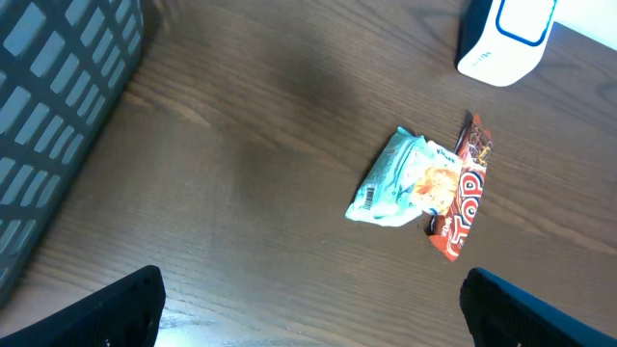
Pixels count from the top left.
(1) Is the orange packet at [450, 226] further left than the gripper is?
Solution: no
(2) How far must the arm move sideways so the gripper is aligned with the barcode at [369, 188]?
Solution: 64 millimetres right
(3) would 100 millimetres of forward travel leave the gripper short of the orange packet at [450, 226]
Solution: yes
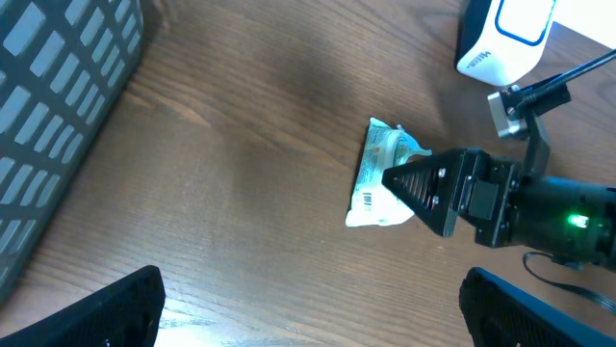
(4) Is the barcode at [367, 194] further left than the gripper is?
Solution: no
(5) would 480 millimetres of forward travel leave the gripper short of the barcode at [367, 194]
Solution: no
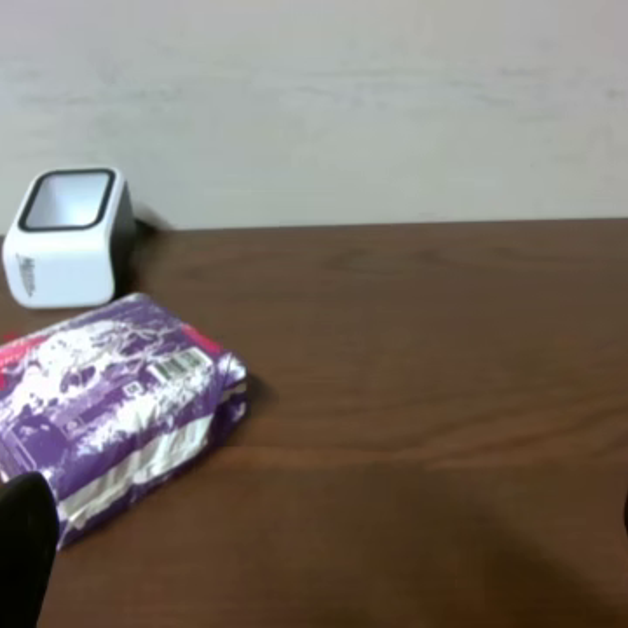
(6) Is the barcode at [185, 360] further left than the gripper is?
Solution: yes
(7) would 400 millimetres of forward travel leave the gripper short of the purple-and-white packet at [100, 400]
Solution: no
